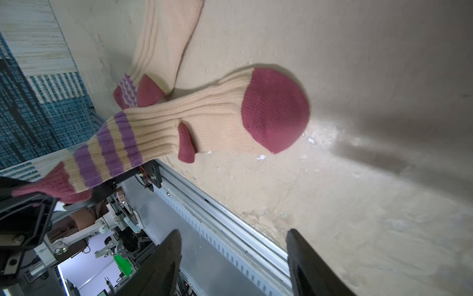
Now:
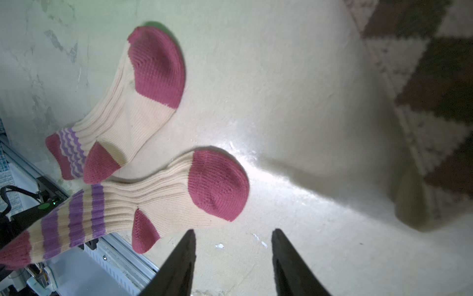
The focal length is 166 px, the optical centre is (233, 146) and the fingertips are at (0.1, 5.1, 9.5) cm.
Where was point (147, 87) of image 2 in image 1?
out of view
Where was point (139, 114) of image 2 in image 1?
[170, 20]
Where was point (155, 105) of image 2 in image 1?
[182, 1]
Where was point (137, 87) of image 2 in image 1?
out of view
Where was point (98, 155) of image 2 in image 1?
[146, 84]
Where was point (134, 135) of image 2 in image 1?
[170, 49]
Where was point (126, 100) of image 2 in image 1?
[159, 13]
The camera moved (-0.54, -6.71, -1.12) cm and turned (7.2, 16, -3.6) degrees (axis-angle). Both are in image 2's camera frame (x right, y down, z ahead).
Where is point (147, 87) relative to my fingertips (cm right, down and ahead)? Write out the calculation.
In image 1: out of view, so can't triangulate
Depth ≈ 13.4 cm
Right of the camera ≈ -7.0 cm
Down from the camera ≈ -4.4 cm
Offset = (right, down, depth) - fingertips = (-7.0, -4.4, 13.4) - (0.1, 5.1, 9.5) = (-7.1, -9.5, 3.9) cm
Would the fingertips close on that exact spot? no
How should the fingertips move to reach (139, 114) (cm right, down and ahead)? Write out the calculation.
In image 1: (170, 20)
Lens distortion: small
Without the rotation = (170, 20) rotated by (-7.2, -16, 3.6) degrees = (127, 30)
Disparity in y = 30 - 114 = -84 px
Pixels from centre = 30 - 146 = -116 px
Depth = (focal length · move down - pixels from centre · move ahead) / disparity = (166 · (-6.71) - (-116) · (-1.12)) / (-84) = (-1113.86 - 129.92) / (-84) = -1243.78 / (-84) = 14.8 cm
Right of the camera ≈ -8.4 cm
Down from the camera ≈ -2.7 cm
Offset = (right, down, depth) - fingertips = (-8.4, -2.7, 14.8) - (0.1, 5.1, 9.5) = (-8.5, -7.8, 5.3) cm
Would the fingertips close on that exact spot? no
